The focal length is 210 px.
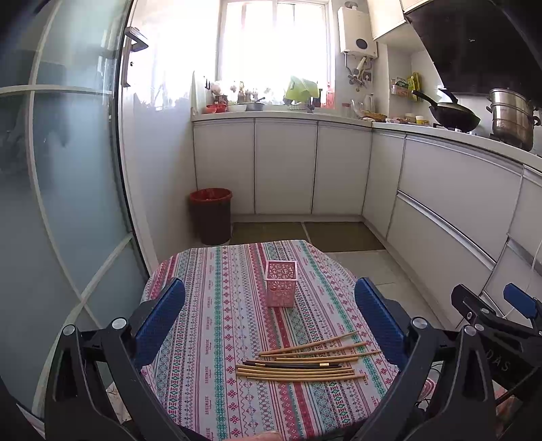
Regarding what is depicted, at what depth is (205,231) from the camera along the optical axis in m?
1.21

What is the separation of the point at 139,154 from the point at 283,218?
3.579ft

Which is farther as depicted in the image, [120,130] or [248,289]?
[248,289]

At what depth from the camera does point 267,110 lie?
1.58 metres

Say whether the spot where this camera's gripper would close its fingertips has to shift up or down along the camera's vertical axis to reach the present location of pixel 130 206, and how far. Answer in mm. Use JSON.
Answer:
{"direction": "up", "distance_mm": 74}

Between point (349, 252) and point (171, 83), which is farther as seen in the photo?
point (349, 252)

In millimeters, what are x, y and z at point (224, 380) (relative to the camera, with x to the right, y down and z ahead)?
(-92, 311, 318)

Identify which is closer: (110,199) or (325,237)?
(110,199)

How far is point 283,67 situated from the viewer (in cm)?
154.1

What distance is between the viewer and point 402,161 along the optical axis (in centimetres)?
94.2

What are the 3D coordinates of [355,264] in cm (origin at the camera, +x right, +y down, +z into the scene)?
(47.4, 23.5, 109.1)

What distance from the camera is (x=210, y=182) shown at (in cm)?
135.3

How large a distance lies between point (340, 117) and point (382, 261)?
0.94 metres

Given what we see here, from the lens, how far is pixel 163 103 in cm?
72.2

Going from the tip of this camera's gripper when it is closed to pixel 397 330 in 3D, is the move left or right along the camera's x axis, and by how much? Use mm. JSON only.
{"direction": "right", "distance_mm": 50}

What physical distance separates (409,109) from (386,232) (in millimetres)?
1150

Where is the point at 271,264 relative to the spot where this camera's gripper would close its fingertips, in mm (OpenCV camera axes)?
(1, 72, 396)

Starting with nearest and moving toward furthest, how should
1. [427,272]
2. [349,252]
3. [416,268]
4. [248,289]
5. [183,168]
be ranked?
[248,289] < [427,272] < [416,268] < [183,168] < [349,252]

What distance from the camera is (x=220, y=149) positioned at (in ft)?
4.13

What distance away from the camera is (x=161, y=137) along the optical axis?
76.9cm

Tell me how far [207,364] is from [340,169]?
1.34 metres

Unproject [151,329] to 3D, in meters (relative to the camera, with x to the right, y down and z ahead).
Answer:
(-0.051, 0.046, 0.070)

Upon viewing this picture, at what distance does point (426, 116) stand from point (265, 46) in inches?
60.75

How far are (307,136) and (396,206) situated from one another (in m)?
0.69

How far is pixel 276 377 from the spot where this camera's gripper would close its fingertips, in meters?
0.33

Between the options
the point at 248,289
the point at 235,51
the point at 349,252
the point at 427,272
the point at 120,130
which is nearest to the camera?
the point at 120,130

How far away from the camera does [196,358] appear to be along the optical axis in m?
0.36
